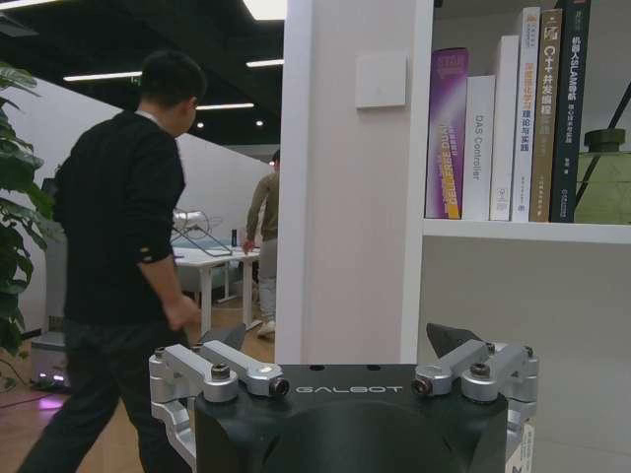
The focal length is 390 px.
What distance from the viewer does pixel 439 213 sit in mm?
472

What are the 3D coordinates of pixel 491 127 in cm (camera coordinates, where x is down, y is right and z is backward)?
(-13.3, 20.7, -45.0)

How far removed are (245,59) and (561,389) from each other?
6263mm

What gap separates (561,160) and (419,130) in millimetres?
165

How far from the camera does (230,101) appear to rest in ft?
21.543

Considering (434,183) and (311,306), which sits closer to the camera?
(434,183)

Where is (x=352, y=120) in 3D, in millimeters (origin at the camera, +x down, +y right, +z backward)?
(-214, 68, -688)

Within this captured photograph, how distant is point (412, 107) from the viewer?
0.415 metres

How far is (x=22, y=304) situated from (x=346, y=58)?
3.441 meters

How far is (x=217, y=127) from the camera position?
6586mm

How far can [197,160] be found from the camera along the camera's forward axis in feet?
16.480

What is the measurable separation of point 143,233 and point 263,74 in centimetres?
599.4

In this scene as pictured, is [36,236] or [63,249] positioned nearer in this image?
[36,236]

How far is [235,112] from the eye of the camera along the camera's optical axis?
647.1cm

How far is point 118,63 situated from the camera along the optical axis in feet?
20.683

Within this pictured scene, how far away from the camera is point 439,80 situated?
18.29 inches

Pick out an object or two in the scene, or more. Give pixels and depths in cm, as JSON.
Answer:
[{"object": "white book", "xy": [479, 147], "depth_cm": 45.5}, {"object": "purple book", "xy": [448, 133], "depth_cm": 46.5}, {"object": "brown book", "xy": [542, 109], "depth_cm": 42.9}]

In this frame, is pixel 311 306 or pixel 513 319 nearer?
pixel 513 319
